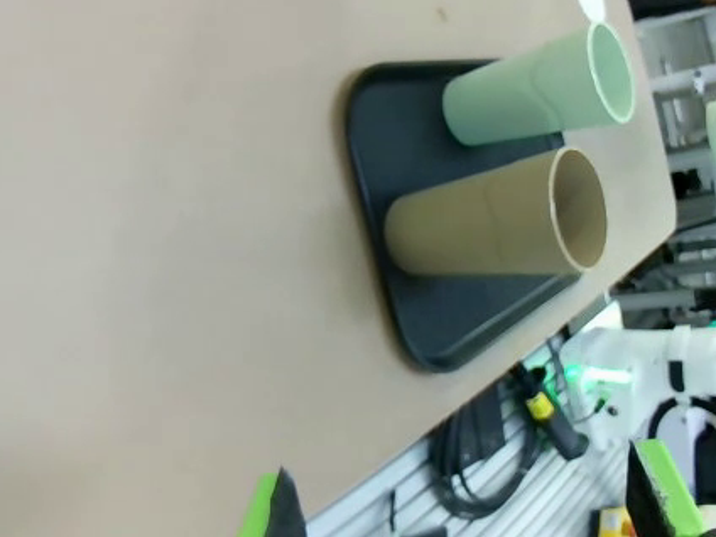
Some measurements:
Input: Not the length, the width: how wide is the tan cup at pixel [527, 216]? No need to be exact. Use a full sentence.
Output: From the image, the width of the tan cup at pixel [527, 216] is estimated at 3 inches.
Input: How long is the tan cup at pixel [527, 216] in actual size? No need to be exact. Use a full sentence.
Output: Physically, the tan cup at pixel [527, 216] is about 7 inches in length.
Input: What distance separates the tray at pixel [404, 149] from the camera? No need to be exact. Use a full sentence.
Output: Relative to the camera, the tray at pixel [404, 149] sits at a depth of 20 inches.
